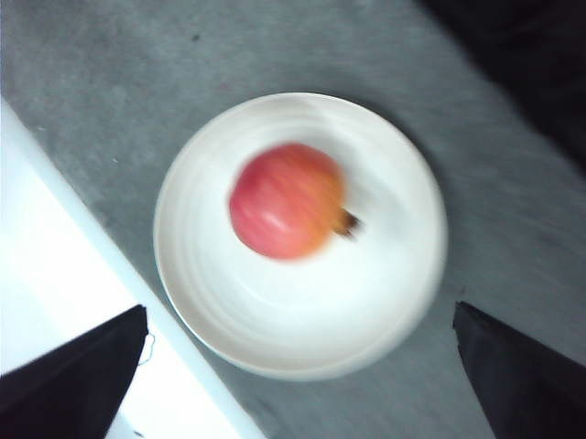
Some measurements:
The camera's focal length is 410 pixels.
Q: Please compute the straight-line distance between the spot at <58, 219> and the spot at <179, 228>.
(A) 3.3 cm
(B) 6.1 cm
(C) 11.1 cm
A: C
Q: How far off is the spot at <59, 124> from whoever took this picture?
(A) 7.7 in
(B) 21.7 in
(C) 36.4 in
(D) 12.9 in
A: D
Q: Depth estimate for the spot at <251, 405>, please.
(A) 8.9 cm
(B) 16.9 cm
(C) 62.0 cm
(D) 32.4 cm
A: D
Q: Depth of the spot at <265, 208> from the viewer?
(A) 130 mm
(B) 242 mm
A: B
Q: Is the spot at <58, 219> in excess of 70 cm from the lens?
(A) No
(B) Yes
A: A
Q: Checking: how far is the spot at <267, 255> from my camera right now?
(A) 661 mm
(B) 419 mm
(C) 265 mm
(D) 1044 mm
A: C
